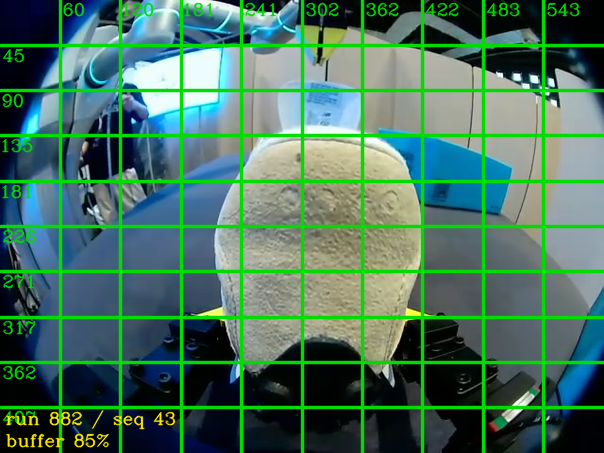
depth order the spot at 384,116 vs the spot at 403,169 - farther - The spot at 384,116
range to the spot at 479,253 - 218 mm
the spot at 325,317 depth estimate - 56 mm
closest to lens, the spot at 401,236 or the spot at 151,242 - The spot at 401,236
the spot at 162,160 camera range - 1812 mm
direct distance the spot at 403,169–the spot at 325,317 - 55 mm
